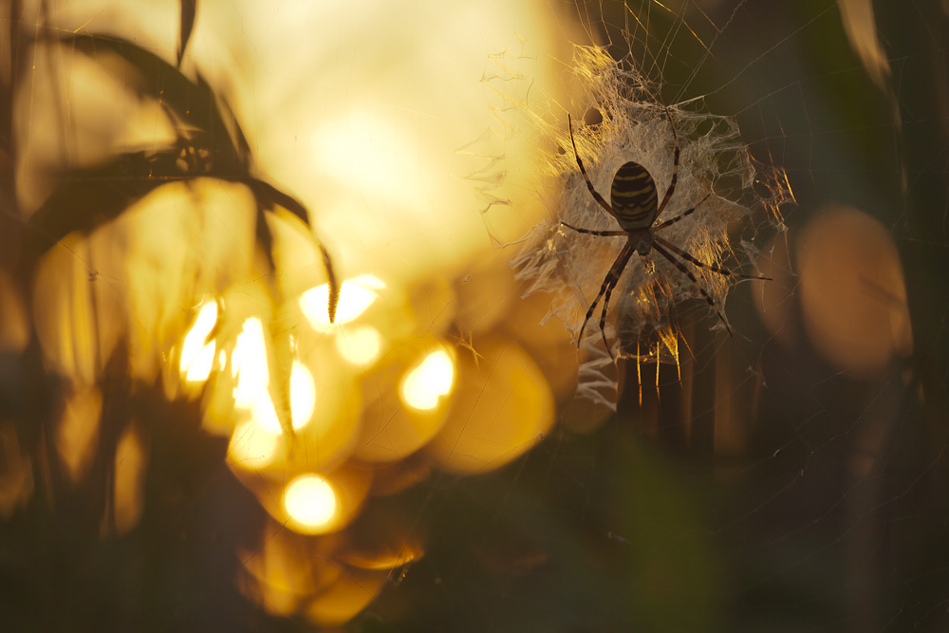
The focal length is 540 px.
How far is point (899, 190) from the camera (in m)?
0.083
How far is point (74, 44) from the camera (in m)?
0.088
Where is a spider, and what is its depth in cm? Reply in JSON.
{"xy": [642, 227], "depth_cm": 9.1}
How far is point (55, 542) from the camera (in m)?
0.094
